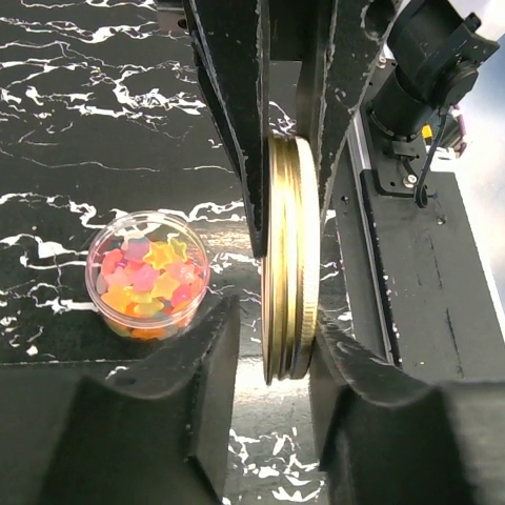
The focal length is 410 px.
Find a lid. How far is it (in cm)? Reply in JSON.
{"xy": [291, 262], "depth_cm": 10.6}
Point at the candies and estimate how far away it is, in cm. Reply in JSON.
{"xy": [146, 276], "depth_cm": 29.7}
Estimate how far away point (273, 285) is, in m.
0.108
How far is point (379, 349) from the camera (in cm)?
37.4
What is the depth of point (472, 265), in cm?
42.9
